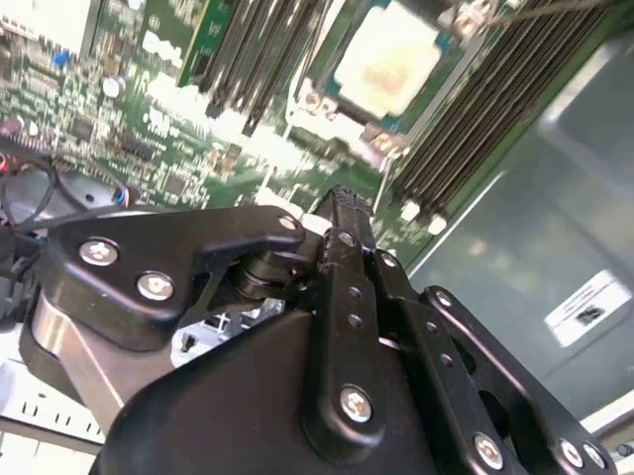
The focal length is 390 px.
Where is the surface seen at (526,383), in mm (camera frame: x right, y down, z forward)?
(53, 37, 97)

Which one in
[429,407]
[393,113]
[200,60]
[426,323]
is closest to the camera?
[429,407]

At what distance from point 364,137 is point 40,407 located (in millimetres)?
247

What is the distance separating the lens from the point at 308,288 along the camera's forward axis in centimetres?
10.2

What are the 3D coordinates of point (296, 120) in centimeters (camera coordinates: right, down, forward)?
(-1.0, -6.4, 21.8)

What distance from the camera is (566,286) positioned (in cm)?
16.1

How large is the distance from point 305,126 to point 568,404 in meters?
0.174

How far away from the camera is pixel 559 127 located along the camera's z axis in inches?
8.10

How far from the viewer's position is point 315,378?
0.065m

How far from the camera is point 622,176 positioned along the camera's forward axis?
0.160 metres

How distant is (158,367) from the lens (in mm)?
67

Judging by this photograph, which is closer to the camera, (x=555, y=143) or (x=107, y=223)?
(x=107, y=223)

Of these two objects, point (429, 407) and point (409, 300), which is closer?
point (429, 407)

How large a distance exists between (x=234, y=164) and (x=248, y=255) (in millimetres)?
139

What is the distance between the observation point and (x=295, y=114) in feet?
0.704

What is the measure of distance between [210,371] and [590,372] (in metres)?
0.136

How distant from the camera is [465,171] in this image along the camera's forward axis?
23.2 cm
